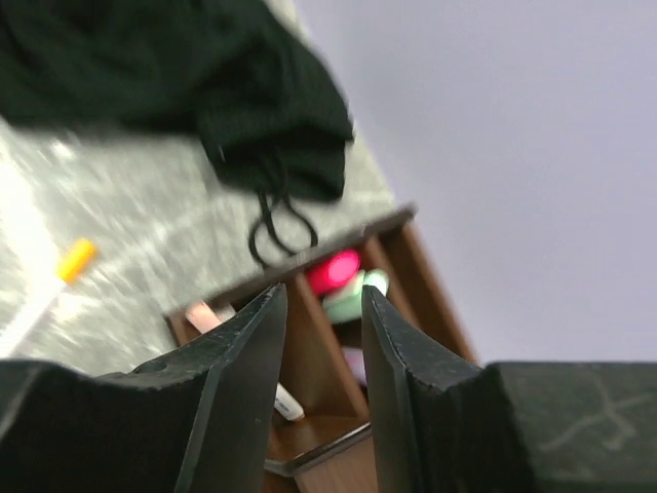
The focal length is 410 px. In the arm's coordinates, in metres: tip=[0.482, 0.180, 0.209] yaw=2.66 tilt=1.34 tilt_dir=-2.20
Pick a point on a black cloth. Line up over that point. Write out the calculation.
Black cloth: pixel (210, 69)
Where the gripper would land: (194, 357)
Error right in the picture ≈ -0.036 m (as if seen from straight overhead; perspective puts the point's pixel right of the landing spot)
Error up in the picture ≈ 0.198 m
Picture right, in the arm's axes = (cos(yaw), sin(yaw)) = (cos(2.66), sin(2.66)) = (-0.886, 0.463)
Picture up, in the arm's axes = (-sin(yaw), cos(yaw)) = (-0.463, -0.886)
Move = error right × picture right + error up × picture up = -0.036 × (-0.886, 0.463) + 0.198 × (-0.463, -0.886) = (-0.060, -0.192) m
New position = tip + move = (0.482, 0.180) + (-0.060, -0.192) = (0.422, -0.012) m
Length of the move = √((-0.060)² + (-0.192)²) = 0.201 m
Lined up to begin with (within 0.02 m)? 0.201 ≥ 0.02, so no
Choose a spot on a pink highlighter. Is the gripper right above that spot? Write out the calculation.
Pink highlighter: pixel (334, 272)
Where the gripper would land: (194, 357)
Error right in the picture ≈ 0.044 m
Error up in the picture ≈ 0.038 m
Picture right, in the arm's axes = (cos(yaw), sin(yaw)) = (cos(2.66), sin(2.66)) = (-0.886, 0.463)
Picture up, in the arm's axes = (-sin(yaw), cos(yaw)) = (-0.463, -0.886)
Move = error right × picture right + error up × picture up = 0.044 × (-0.886, 0.463) + 0.038 × (-0.463, -0.886) = (-0.057, -0.013) m
New position = tip + move = (0.482, 0.180) + (-0.057, -0.013) = (0.425, 0.167) m
Length of the move = √((-0.057)² + (-0.013)²) = 0.058 m
Lined up (within 0.02 m)? 0.058 ≥ 0.02, so no
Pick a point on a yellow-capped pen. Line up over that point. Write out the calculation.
Yellow-capped pen: pixel (69, 267)
Where the gripper would land: (194, 357)
Error right in the picture ≈ -0.091 m
Error up in the picture ≈ 0.048 m
Picture right, in the arm's axes = (cos(yaw), sin(yaw)) = (cos(2.66), sin(2.66)) = (-0.886, 0.463)
Picture up, in the arm's axes = (-sin(yaw), cos(yaw)) = (-0.463, -0.886)
Move = error right × picture right + error up × picture up = -0.091 × (-0.886, 0.463) + 0.048 × (-0.463, -0.886) = (0.058, -0.085) m
New position = tip + move = (0.482, 0.180) + (0.058, -0.085) = (0.540, 0.095) m
Length of the move = √(0.058² + (-0.085)²) = 0.103 m
Lined up to begin with (within 0.02 m)? 0.103 ≥ 0.02, so no
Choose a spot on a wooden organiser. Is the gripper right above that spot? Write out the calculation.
Wooden organiser: pixel (322, 451)
Where the gripper would land: (194, 357)
Error right in the picture ≈ 0.055 m
Error up in the picture ≈ -0.058 m
Picture right, in the arm's axes = (cos(yaw), sin(yaw)) = (cos(2.66), sin(2.66)) = (-0.886, 0.463)
Picture up, in the arm's axes = (-sin(yaw), cos(yaw)) = (-0.463, -0.886)
Move = error right × picture right + error up × picture up = 0.055 × (-0.886, 0.463) + (-0.058) × (-0.463, -0.886) = (-0.022, 0.077) m
New position = tip + move = (0.482, 0.180) + (-0.022, 0.077) = (0.460, 0.257) m
Length of the move = √((-0.022)² + 0.077²) = 0.080 m
Lined up (within 0.02 m)? 0.080 ≥ 0.02, so no
